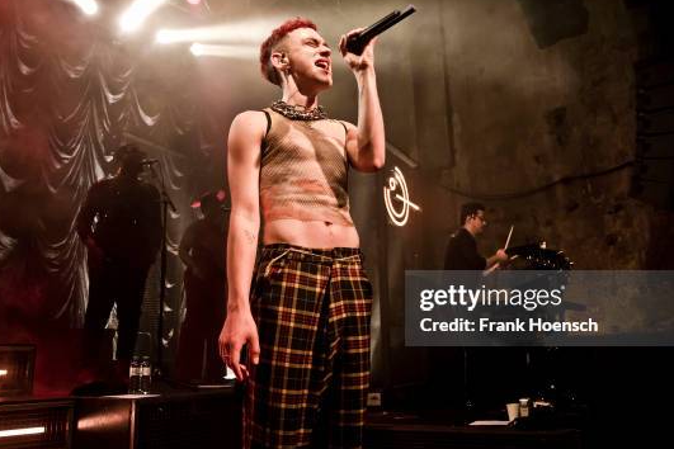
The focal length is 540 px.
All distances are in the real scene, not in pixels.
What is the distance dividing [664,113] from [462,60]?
3.64 meters

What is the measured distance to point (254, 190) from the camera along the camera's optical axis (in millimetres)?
1784

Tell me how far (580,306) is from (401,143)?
4144mm

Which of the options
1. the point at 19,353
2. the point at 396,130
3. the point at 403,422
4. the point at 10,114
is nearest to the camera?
the point at 19,353

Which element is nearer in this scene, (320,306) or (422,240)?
(320,306)

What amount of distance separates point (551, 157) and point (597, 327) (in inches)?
107

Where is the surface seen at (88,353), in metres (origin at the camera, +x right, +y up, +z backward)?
(-2.38, -1.23, -5.11)

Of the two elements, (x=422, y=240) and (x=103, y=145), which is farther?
(x=422, y=240)

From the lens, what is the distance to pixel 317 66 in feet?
6.41

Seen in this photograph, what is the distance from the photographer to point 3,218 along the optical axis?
21.1ft

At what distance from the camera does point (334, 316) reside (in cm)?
166

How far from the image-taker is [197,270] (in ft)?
21.0

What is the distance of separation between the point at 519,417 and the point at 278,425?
10.1 ft

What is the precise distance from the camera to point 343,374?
1.67m

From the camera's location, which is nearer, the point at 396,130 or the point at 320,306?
the point at 320,306

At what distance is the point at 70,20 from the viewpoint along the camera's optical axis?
717 centimetres

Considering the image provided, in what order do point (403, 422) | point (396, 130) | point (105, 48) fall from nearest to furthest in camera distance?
point (403, 422) → point (105, 48) → point (396, 130)

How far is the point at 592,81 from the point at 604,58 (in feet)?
1.19

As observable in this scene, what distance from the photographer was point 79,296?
7183mm

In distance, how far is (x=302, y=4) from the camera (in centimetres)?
868

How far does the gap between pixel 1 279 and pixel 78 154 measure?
74.1 inches

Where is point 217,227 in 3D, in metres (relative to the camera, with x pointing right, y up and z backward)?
(-1.49, -0.04, -6.65)

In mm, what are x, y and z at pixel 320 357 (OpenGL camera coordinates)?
(-51, -407, -1645)
